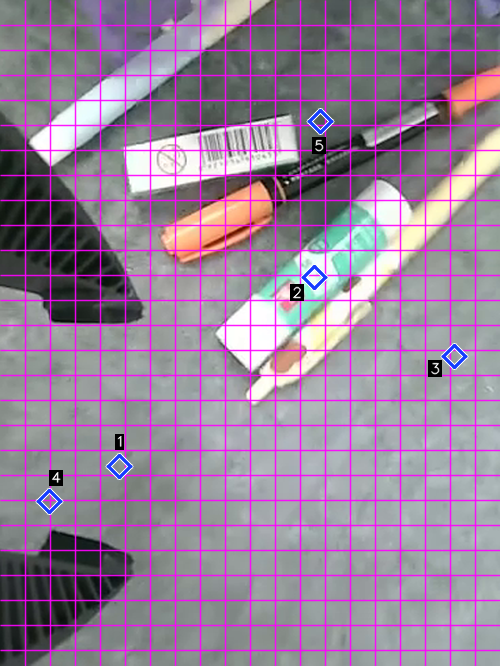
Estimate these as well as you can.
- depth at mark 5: 9.2 in.
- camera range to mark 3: 9.8 in.
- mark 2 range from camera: 8.6 in.
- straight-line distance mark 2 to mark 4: 5.0 in.
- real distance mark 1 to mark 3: 5.4 in.
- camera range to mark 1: 8.9 in.
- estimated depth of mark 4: 8.8 in.
